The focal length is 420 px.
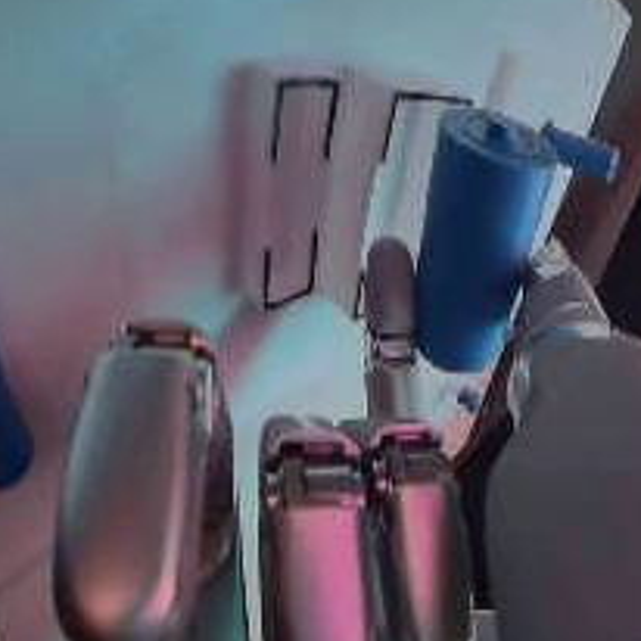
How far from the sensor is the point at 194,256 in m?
0.120

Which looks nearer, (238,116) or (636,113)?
(238,116)

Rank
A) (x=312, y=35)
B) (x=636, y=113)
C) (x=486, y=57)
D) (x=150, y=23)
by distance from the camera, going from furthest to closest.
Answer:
(x=636, y=113) > (x=486, y=57) > (x=312, y=35) > (x=150, y=23)

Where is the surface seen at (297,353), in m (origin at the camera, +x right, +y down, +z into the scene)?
(-0.009, 0.010, 0.169)

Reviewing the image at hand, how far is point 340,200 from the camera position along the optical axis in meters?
0.129

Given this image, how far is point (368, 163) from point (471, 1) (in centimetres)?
7.0

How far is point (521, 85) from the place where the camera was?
0.586 feet

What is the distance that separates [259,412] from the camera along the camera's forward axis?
17.0cm

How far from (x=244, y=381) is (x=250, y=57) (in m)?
0.088

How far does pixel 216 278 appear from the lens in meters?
0.128

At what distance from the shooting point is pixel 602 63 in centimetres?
22.1

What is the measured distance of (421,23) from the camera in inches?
5.04

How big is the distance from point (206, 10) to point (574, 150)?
183 millimetres

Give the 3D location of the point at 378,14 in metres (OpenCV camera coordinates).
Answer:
(0.012, -0.075, 0.117)

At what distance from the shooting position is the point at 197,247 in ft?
0.392

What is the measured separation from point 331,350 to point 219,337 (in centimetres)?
5.9

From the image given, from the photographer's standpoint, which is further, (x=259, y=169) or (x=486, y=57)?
(x=486, y=57)
